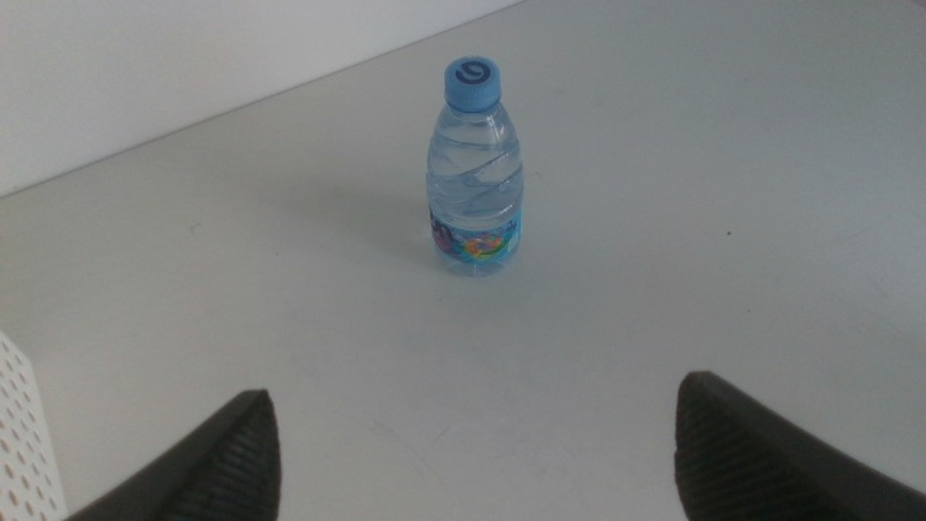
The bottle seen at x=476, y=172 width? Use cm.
6.1 cm.
